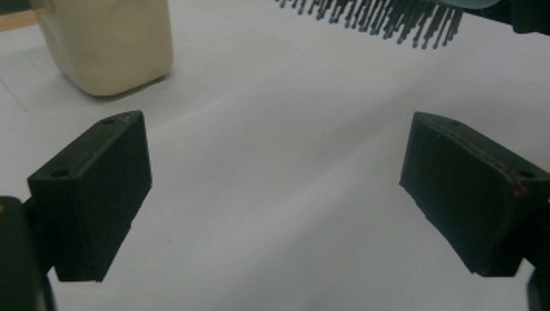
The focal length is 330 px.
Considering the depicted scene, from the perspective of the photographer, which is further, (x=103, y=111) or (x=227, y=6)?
(x=227, y=6)

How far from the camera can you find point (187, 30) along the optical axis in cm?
36.4

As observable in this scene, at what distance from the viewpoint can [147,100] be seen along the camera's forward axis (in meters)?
0.26

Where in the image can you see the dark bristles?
(365, 6)

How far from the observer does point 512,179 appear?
70 mm

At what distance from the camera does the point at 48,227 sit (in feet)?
0.21

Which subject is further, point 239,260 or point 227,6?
point 227,6

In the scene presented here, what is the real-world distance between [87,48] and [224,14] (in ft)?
0.72

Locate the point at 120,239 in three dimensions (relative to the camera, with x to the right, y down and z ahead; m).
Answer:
(-0.039, 0.021, 0.082)

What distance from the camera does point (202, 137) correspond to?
236mm

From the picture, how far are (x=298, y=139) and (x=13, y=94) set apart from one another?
227 millimetres

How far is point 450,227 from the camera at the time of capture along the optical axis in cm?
8.6

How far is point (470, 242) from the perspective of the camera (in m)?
0.08

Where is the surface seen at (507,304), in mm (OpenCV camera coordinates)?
(115, 73, 170)

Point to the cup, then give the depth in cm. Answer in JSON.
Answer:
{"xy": [99, 25], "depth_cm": 21.4}

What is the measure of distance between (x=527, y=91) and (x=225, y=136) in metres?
0.30

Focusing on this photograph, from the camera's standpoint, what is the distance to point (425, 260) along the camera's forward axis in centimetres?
18.2

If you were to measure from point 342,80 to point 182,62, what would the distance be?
152 millimetres

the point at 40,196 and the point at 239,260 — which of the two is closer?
the point at 40,196
